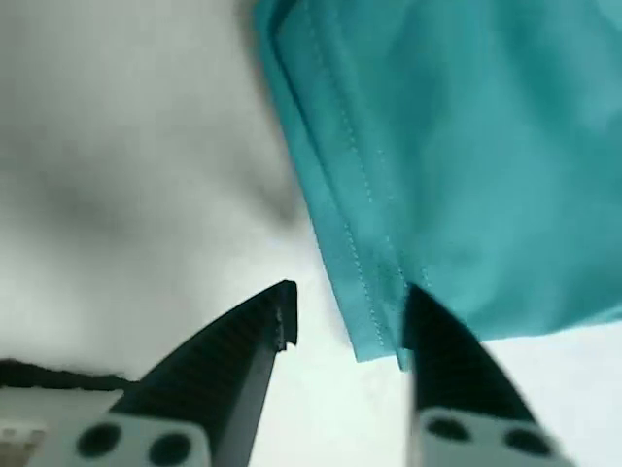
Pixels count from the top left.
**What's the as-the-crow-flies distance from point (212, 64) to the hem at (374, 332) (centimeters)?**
roughly 9.7 centimeters

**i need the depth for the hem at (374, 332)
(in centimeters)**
I'd estimate 15.0 centimeters.

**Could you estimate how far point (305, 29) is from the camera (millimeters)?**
110 millimeters or so.

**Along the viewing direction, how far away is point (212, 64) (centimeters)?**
Its depth is about 11.5 centimeters.

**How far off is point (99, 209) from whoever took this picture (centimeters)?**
It's 13.4 centimeters away.

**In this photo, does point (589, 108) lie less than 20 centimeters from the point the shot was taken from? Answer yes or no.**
Yes.

